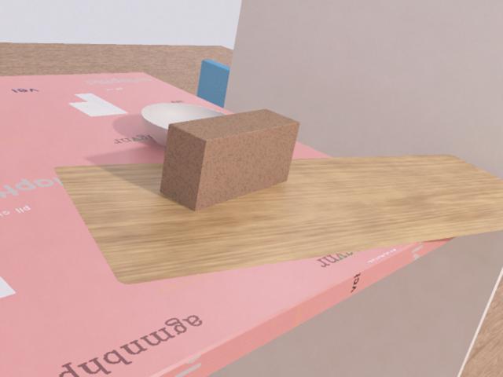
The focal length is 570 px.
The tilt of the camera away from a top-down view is 67°.
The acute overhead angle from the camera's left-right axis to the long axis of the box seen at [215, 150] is 51°.
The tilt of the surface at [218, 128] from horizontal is 0°.
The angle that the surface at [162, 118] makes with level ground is 54°.
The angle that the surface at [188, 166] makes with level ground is 90°.
